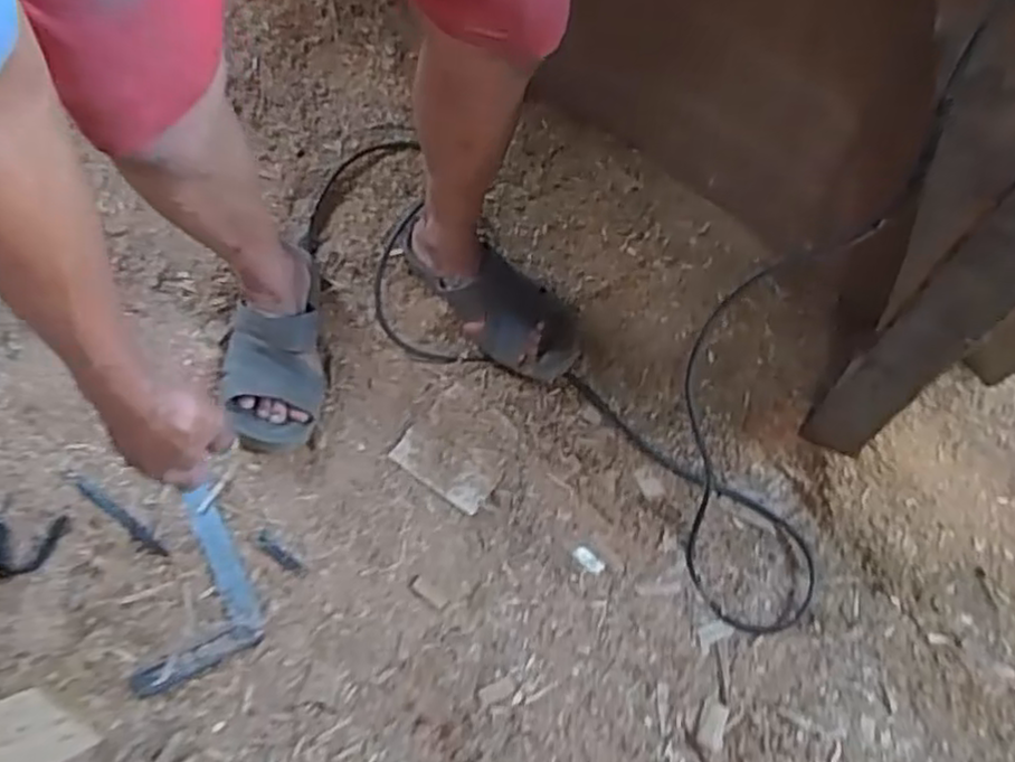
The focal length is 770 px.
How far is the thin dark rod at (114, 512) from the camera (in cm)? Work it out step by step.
Opposite edges: (77, 477), (165, 558)
True size ≈ 12.8 cm
Size in the image = sqrt((165 - 77)^2 + (558 - 477)^2) = 120 px
Distance = focal length * true size / size in the image = 770 * 12.8 / 120 = 82.1 cm
